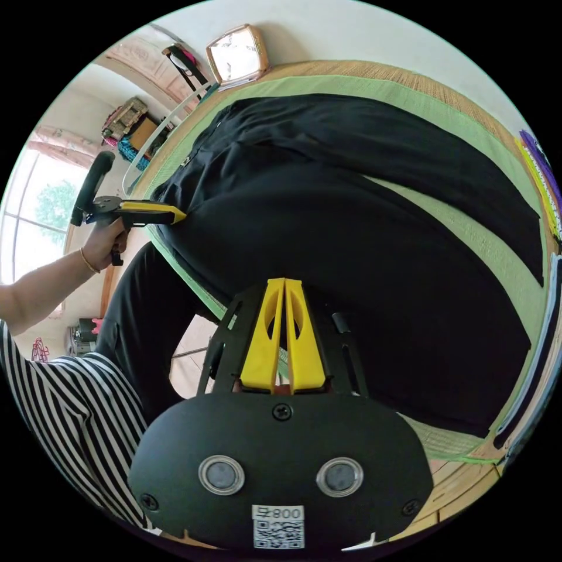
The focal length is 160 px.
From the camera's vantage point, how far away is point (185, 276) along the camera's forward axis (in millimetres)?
225

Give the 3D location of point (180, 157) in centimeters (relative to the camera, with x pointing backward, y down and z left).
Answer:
(-35.2, -38.9, 31.5)

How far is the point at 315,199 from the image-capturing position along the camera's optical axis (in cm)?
16.6

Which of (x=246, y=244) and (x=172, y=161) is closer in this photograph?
(x=246, y=244)

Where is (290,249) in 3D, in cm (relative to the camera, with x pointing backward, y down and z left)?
(-17.1, -3.7, -0.8)

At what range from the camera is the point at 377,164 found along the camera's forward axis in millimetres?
151

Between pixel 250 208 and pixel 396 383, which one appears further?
pixel 250 208

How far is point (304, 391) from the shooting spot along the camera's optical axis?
5.7 centimetres

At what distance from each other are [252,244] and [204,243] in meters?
0.081

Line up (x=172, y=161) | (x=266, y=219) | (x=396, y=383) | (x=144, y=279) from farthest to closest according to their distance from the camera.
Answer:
1. (x=172, y=161)
2. (x=144, y=279)
3. (x=266, y=219)
4. (x=396, y=383)

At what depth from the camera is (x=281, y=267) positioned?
17.3 cm

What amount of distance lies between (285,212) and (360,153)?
13.4 cm

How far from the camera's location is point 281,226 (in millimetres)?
178

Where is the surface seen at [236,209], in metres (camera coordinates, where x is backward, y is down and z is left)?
(-0.203, -0.101, 0.064)

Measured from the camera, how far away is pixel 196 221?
0.230 meters

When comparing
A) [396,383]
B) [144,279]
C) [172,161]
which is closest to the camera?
[396,383]

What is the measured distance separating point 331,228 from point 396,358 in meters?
0.144

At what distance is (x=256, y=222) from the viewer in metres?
0.191

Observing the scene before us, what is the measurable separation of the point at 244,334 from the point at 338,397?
5.0 centimetres

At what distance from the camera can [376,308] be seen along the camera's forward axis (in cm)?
13.7

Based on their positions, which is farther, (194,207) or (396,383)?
(194,207)

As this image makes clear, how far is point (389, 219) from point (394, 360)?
138 millimetres

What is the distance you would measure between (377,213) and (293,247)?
0.316 ft
